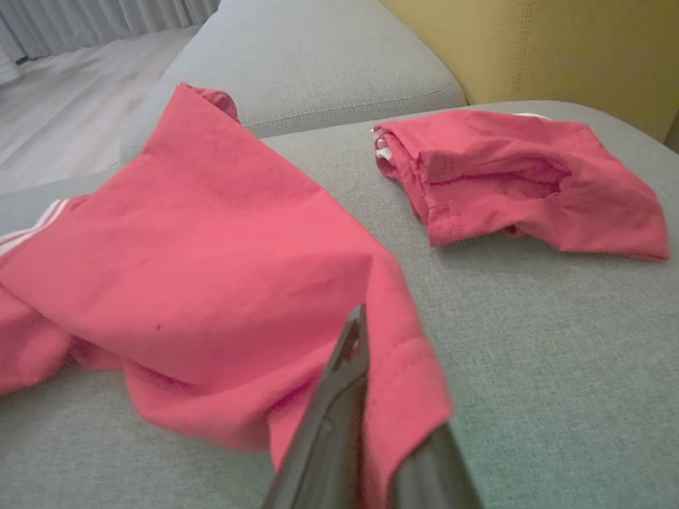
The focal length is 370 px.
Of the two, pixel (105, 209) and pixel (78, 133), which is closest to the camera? It's pixel (105, 209).
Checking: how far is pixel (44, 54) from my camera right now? The camera is 131.3 inches from pixel (44, 54).
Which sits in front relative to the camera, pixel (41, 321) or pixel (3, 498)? Pixel (3, 498) is nearer the lens.
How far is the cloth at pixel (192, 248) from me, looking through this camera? The depth is 7.7 inches.
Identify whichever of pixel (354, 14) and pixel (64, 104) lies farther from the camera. That's pixel (64, 104).
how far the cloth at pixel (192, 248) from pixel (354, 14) It's about 34.2 inches.
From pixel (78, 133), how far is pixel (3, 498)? It's about 75.4 inches.
